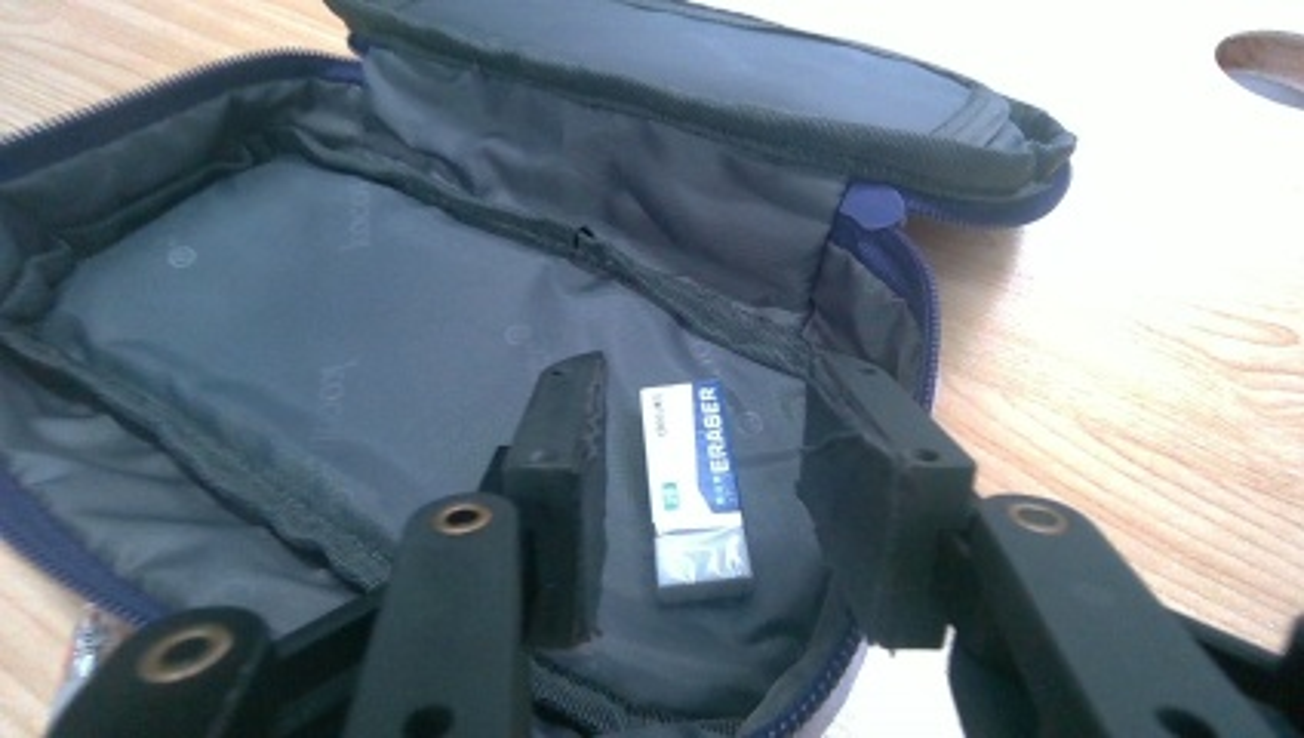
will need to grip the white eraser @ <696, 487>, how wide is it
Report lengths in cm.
The white eraser @ <696, 487> is approximately 1.7 centimeters in width.
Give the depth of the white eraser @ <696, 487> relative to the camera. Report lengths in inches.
In this image, the depth of the white eraser @ <696, 487> is roughly 5.1 inches.
